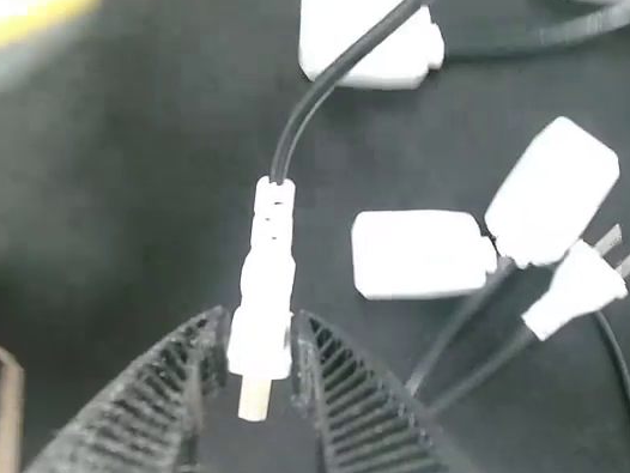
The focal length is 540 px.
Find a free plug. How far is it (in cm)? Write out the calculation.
Position in the image: (583, 283)
Opposite edges: (561, 264), (603, 307)
Span in pixels = √((603 − 561)² + (307 − 264)²) = 60 px
Real span ≈ 2.5 cm
Depth = focal length × real span / span in pixels = 540 × 2.5 / 60 = 22.5 cm
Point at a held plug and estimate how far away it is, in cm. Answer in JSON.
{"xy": [261, 319], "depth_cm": 12.6}
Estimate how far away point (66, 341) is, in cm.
23.3
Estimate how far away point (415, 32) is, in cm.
22.0
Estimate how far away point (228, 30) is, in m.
0.228
